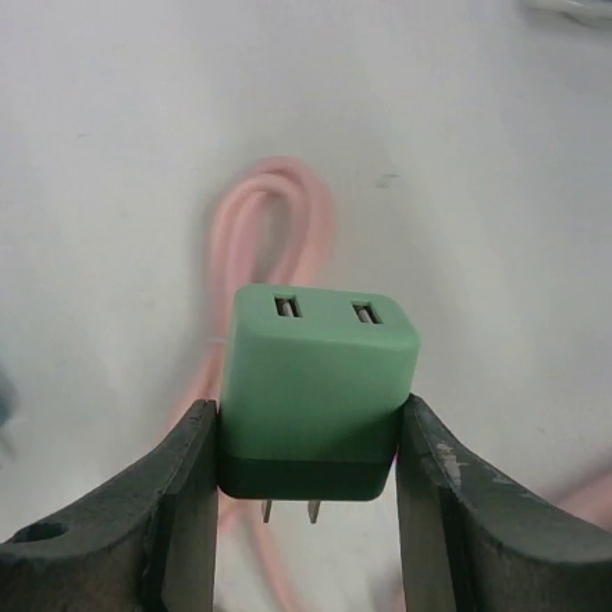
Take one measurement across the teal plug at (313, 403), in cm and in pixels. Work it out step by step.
Actual size ≈ 3.9 cm
Opposite edges: (223, 390), (397, 415)
Size in the image = √((397 - 223)² + (415 - 390)²) = 176 px
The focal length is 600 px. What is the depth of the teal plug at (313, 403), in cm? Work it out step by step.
Distance from the camera = focal length · actual size / size in the image = 600 · 3.9 / 176 = 13.3 cm
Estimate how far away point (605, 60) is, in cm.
31.5
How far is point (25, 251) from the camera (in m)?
0.257
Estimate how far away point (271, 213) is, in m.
0.268
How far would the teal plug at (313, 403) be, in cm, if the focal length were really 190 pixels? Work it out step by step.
Distance from the camera = focal length · actual size / size in the image = 190 · 3.9 / 176 = 4.2 cm
